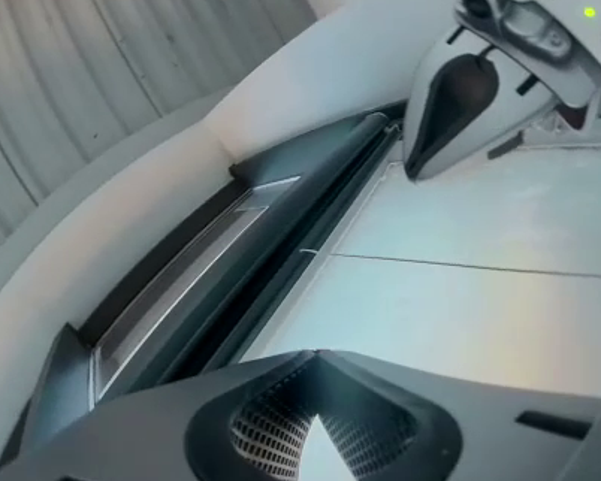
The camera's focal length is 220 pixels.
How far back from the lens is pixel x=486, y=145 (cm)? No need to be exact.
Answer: The depth is 10 cm.
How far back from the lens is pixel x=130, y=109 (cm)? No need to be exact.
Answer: Pixel x=130, y=109 sits about 92 cm away.
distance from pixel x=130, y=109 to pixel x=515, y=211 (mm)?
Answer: It comes to 1473 mm.
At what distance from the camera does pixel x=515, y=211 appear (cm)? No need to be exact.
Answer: 21 cm.
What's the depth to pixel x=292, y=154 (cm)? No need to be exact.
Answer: Looks like 71 cm.
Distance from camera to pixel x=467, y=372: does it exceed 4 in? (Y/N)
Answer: Y.
